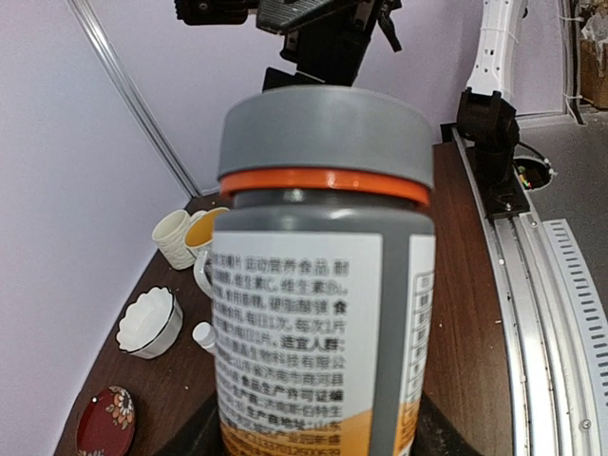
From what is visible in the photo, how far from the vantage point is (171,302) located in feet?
1.608

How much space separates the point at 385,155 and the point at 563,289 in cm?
38.1

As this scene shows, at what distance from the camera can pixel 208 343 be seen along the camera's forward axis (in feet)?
1.284

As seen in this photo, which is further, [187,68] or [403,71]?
[187,68]

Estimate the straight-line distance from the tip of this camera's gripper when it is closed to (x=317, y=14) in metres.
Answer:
0.157

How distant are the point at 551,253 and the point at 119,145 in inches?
35.87

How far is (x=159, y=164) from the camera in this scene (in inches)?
31.95

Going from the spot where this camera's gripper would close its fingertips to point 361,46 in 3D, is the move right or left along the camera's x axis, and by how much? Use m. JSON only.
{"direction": "right", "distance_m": 0.032}

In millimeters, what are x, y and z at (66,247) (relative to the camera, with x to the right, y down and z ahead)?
(-516, 20, 533)

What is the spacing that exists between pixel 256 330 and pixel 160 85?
0.855 m

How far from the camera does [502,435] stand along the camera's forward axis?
0.227 meters

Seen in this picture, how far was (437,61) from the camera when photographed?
54.4cm

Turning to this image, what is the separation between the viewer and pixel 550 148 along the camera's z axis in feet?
1.532

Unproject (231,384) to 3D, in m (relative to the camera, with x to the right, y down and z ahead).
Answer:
(-0.016, 0.030, 0.059)

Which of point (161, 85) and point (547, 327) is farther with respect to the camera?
point (161, 85)

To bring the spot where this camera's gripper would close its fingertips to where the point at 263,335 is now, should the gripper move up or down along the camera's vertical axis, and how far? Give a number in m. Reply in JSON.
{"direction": "up", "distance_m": 0.036}

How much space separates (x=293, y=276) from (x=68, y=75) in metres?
0.858

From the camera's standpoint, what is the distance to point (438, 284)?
1.251 ft

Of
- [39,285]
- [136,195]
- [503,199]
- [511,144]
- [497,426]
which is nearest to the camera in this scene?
[497,426]

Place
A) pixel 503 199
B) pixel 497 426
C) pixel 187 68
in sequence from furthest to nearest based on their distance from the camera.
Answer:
pixel 187 68
pixel 503 199
pixel 497 426

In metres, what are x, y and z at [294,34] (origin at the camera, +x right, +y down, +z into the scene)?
(-0.014, -0.153, 0.207)

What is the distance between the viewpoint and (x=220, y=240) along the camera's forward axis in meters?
0.060

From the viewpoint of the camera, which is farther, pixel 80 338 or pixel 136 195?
pixel 136 195

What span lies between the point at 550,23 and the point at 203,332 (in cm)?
82.1

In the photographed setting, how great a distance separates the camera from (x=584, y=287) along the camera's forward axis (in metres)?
0.283

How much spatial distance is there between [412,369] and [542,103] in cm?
74.7

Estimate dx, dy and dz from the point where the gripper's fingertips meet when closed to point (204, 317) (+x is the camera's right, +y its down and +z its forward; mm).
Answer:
(-179, 78, 403)
